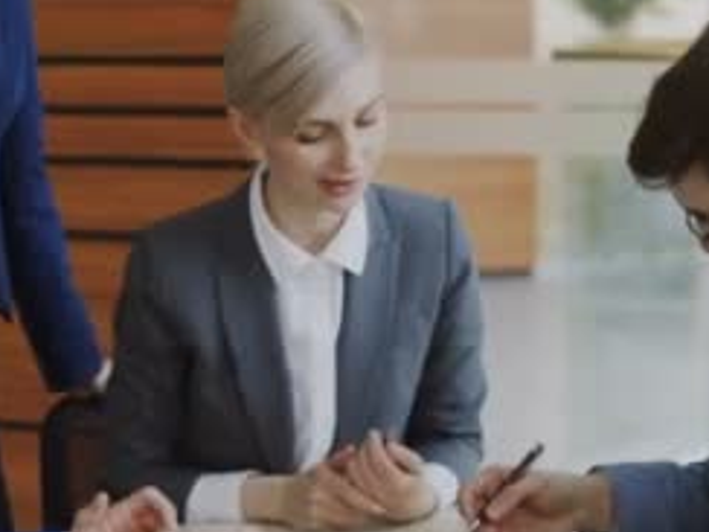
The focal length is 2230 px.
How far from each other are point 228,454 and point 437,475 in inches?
12.0

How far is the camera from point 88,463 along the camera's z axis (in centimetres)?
334

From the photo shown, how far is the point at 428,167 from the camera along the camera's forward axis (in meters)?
6.52

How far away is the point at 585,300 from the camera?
7.20m

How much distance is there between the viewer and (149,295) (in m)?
3.14

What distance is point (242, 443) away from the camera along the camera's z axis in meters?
3.13

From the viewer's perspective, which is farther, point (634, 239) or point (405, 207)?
point (634, 239)

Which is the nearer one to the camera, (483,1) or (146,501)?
(146,501)

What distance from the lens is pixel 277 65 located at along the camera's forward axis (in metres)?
3.05

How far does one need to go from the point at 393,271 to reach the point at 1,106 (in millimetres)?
755

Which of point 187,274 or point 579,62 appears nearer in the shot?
point 187,274

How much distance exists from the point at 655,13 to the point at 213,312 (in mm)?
3655

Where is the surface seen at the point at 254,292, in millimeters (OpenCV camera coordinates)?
(-140, 37, 3122)

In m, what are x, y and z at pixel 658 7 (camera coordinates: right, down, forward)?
(0.88, -0.75, 6.52)

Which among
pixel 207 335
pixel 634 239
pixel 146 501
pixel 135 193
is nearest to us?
pixel 146 501

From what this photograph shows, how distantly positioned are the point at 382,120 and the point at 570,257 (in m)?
3.98

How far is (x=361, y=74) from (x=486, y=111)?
3.47 meters

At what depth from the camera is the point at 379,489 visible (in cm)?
285

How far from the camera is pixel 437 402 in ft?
10.5

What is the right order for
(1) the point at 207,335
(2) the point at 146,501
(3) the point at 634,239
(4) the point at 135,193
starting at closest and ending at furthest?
(2) the point at 146,501, (1) the point at 207,335, (4) the point at 135,193, (3) the point at 634,239

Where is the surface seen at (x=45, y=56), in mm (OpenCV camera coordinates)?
(-818, -553, 5849)

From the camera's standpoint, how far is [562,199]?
672 centimetres

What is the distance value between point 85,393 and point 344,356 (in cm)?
49
